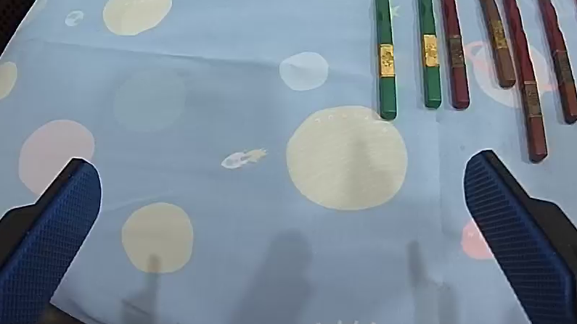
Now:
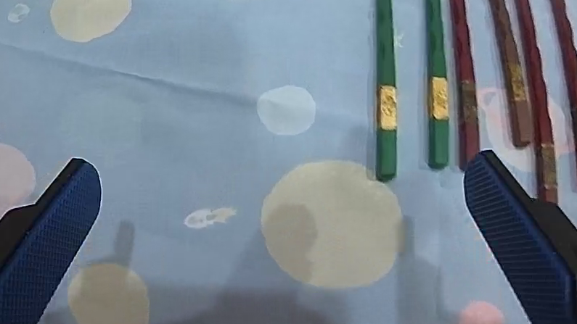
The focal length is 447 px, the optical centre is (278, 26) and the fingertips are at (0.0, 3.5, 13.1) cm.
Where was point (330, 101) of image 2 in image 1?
[340, 61]
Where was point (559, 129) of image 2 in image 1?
[541, 71]
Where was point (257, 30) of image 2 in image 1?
[277, 13]
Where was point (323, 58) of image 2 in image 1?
[333, 30]
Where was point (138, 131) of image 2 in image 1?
[183, 97]
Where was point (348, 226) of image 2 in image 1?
[359, 157]
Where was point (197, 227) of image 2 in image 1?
[233, 167]
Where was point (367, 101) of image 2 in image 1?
[371, 60]
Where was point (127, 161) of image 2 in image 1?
[173, 121]
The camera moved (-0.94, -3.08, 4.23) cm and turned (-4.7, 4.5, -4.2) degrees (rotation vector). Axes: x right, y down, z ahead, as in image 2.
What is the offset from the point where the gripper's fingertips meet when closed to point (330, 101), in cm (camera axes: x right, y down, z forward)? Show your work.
In image 1: (340, 61)
Lens distortion: small
With the camera's turn undone = (340, 61) rotated by (4.7, -4.5, 4.2) degrees = (303, 27)
Disparity in y = 27 - 101 = -74 px
Pixels from centre = 27 - 26 = 1 px
Depth = (focal length * move down - pixels from centre * move ahead) / disparity = (447 * (-3.08) - 1 * 4.23) / (-74) = (-1376.76 - 4.23) / (-74) = -1380.99 / (-74) = 18.7 cm
Right of the camera = (x - centre x) * depth / focal length = (330 - 278) * 18.7 / 447 = 2.2 cm
Down from the camera = (y - centre y) * depth / focal length = (101 - 26) * 18.7 / 447 = 3.1 cm
From the fingertips = (right, down, depth) - fingertips = (2.2, 3.1, 18.7) - (0.0, 3.5, 13.1) = (2.2, -0.4, 5.6) cm
Would the fingertips close on that exact spot? no
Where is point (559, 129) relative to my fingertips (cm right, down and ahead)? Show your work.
In image 1: (541, 71)
Lens distortion: too large to triangulate
Estimated depth: about 16.9 cm
Right of the camera: about 12.7 cm
Down from the camera: about 4.6 cm
From the fingertips = (right, down, depth) - fingertips = (12.7, 4.6, 16.9) - (0.0, 3.5, 13.1) = (12.7, 1.1, 3.8) cm
Would the fingertips close on that exact spot? no
